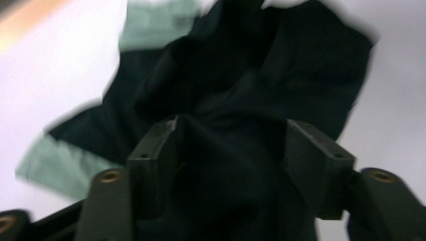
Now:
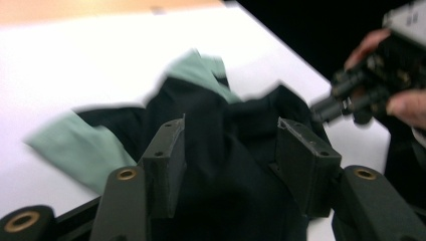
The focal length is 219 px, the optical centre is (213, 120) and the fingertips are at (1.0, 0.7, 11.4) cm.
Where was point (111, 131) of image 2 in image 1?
[76, 145]
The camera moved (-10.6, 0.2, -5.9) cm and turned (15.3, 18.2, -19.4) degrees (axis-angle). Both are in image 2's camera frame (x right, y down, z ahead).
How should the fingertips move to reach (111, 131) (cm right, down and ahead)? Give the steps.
Match in image 1: (76, 145)
Lens distortion: small
Corrected for the turn = (76, 145) rotated by (-15.3, -18.2, 19.4) degrees = (-73, 144)
Disparity in x = -73 − 111 = -184 px
Pixels from centre = -73 − 213 = -286 px
Depth = (focal length × move right − pixels from centre × move ahead) ÷ disparity = (219 × (-10.6) − (-286) × (-5.9)) ÷ (-184) = (-2321.4 − 1687.4) ÷ (-184) = -4008.8 ÷ (-184) = 21.8 cm
Right of the camera = (x − centre x) × depth ÷ focal length = (111 − 213) × 21.8 ÷ 219 = -10.2 cm
Down from the camera = (y − centre y) × depth ÷ focal length = (131 − 120) × 21.8 ÷ 219 = 1.1 cm
Offset = (right, down, depth) − fingertips = (-10.2, 1.1, 21.8) − (1.0, 0.7, 11.4) = (-11.2, 0.4, 10.4) cm
If I closed now, would that point be between the fingertips? no
